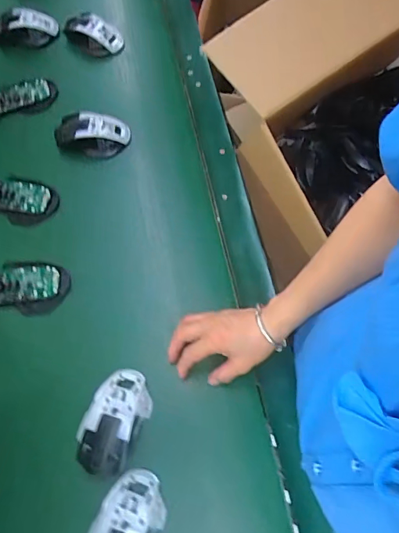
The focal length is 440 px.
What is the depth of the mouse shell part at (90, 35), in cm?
81.6
